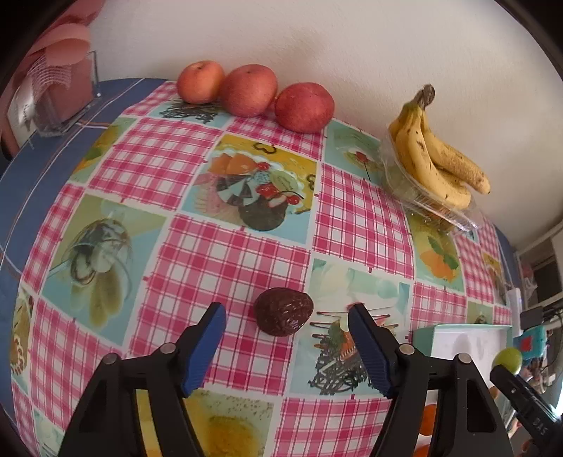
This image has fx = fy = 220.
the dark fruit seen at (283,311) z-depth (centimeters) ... 14.0
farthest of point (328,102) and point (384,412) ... point (328,102)
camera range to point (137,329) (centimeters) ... 12.8
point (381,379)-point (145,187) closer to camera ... point (381,379)
